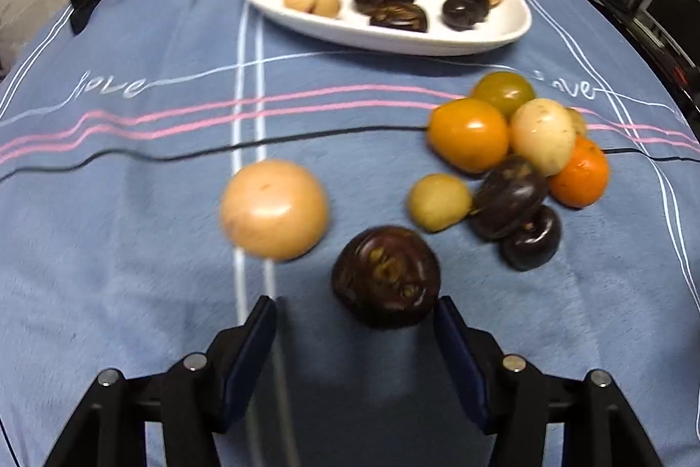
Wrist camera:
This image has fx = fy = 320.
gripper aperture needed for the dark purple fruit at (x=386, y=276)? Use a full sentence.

The true width of the dark purple fruit at (x=386, y=276) is 0.040 m.

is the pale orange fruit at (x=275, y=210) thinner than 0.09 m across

Yes

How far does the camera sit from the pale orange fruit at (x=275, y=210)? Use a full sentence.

The camera's distance to the pale orange fruit at (x=275, y=210) comes out to 0.117 m.

